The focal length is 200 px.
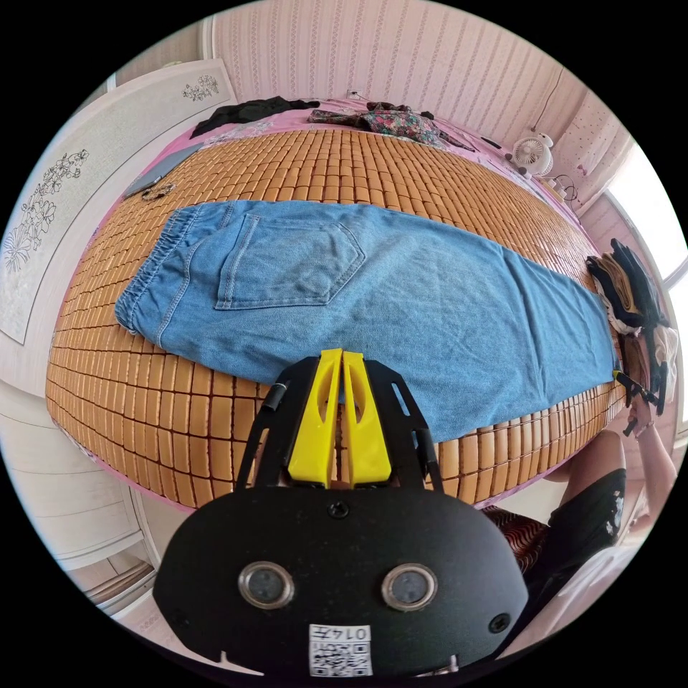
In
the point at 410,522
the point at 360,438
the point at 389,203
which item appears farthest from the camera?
the point at 389,203

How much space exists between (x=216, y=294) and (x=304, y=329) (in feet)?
0.321

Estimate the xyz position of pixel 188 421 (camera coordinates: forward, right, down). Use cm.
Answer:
(14.3, -14.4, 6.4)

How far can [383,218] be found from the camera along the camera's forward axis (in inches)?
8.60

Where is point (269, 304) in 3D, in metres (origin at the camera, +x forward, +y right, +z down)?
(0.171, -0.069, -0.042)

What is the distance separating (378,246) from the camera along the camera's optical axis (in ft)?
0.664

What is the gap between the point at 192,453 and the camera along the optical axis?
0.135 m

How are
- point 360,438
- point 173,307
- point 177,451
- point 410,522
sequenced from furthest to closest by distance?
point 173,307, point 177,451, point 360,438, point 410,522

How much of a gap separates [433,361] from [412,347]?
0.023 m

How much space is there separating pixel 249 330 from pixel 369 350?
0.105 metres

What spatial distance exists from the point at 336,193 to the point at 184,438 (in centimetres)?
34.7

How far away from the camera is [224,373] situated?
15.9 centimetres

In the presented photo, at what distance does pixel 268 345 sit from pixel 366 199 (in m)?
0.242

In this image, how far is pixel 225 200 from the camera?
8.99 inches

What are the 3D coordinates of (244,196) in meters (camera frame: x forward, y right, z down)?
(0.230, -0.157, -0.236)

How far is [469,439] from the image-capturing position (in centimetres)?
15.9

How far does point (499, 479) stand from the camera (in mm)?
149

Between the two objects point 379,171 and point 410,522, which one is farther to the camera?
point 379,171

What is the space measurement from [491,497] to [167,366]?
0.361m

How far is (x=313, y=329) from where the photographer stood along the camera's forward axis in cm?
16.8

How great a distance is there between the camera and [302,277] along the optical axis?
0.180 metres

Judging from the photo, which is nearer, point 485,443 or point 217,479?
point 217,479
